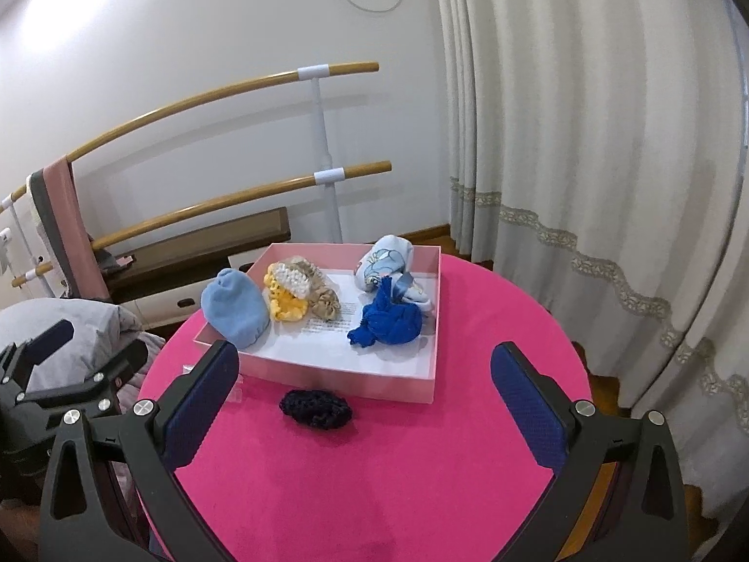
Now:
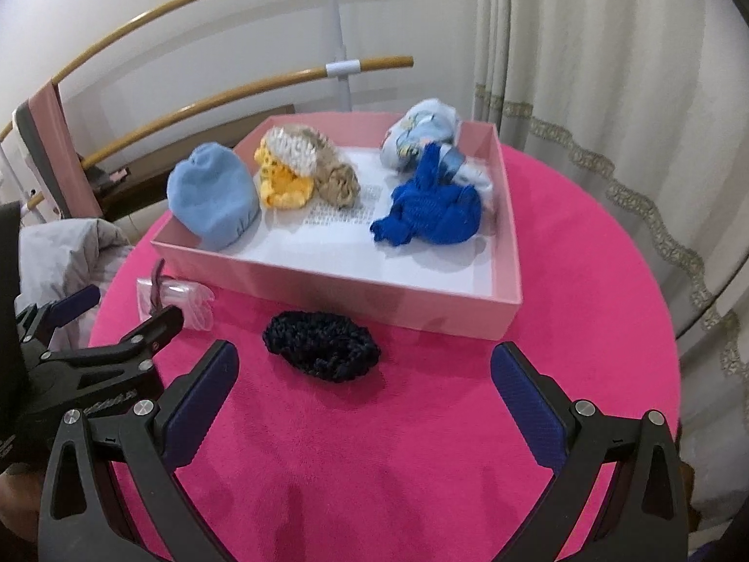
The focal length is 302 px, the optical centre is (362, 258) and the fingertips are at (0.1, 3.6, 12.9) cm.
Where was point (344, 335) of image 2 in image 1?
[330, 402]
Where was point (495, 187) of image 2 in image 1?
[435, 300]
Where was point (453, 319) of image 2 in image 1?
[398, 392]
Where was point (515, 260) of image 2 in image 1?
[434, 354]
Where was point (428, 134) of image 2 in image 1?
[385, 267]
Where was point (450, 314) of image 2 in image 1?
[396, 388]
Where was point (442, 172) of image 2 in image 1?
[395, 294]
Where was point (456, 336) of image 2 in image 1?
[402, 402]
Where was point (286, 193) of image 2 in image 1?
[289, 311]
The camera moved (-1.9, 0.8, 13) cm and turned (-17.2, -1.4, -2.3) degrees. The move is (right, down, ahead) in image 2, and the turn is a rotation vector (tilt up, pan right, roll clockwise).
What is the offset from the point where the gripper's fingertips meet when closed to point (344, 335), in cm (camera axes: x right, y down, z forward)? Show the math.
Match in image 1: (330, 402)
Lens distortion: too large to triangulate
Depth by eye ≈ 18.1 cm
Right of the camera ≈ -1.1 cm
Down from the camera ≈ 4.8 cm
From the fingertips = (right, down, depth) - fingertips = (-1.1, 4.8, 18.1) - (0.1, 3.6, 12.9) = (-1.2, 1.2, 5.2) cm
Between the fingers? no
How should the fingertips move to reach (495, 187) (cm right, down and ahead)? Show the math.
Match in image 1: (435, 300)
Lens distortion: too large to triangulate
Depth by eye ≈ 26.9 cm
Right of the camera ≈ 13.0 cm
Down from the camera ≈ -6.9 cm
From the fingertips = (right, down, depth) - fingertips = (13.0, -6.9, 26.9) - (0.1, 3.6, 12.9) = (12.9, -10.5, 14.0) cm
Between the fingers? no
